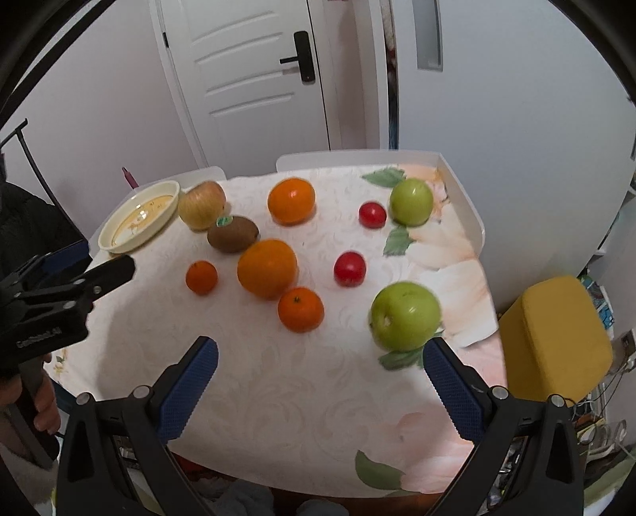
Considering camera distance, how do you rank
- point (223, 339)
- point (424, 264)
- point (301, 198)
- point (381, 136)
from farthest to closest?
point (381, 136) > point (301, 198) > point (424, 264) > point (223, 339)

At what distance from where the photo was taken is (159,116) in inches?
33.88

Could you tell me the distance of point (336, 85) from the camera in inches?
34.77

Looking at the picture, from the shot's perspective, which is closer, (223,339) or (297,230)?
(223,339)

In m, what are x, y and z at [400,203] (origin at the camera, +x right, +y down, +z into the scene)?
(0.090, -0.075, 0.254)

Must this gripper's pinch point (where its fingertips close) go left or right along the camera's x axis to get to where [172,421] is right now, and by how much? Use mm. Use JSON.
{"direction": "left", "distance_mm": 51}

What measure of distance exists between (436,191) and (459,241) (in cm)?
10.7

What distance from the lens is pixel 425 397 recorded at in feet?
0.496

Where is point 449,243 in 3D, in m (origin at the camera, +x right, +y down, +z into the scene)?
(0.145, -0.030, 0.242)

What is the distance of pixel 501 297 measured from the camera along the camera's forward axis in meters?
0.710

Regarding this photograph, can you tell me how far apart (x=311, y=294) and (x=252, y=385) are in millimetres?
90

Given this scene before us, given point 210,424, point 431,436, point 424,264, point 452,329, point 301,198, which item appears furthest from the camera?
point 301,198

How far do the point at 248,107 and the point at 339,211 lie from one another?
1.095 m

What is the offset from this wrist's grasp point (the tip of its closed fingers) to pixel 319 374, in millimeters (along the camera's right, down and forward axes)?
(-1, 44, 49)

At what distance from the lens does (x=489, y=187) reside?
41.7 cm

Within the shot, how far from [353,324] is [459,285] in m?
0.110

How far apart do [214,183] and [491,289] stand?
2.795ft

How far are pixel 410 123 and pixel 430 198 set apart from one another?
21.2cm

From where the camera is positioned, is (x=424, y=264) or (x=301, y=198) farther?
(x=301, y=198)

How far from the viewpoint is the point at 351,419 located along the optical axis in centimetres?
15.1

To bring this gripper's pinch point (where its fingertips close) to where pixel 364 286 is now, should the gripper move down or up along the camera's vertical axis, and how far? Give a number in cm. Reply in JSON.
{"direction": "up", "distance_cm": 2.1}

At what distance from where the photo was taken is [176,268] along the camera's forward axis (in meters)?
0.279

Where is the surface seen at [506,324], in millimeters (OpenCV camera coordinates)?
(587, 171, 583)

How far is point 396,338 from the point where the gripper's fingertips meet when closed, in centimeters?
6.1

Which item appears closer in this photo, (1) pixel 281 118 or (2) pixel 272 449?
(2) pixel 272 449

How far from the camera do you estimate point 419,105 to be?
0.323 meters

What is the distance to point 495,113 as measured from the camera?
29.0cm
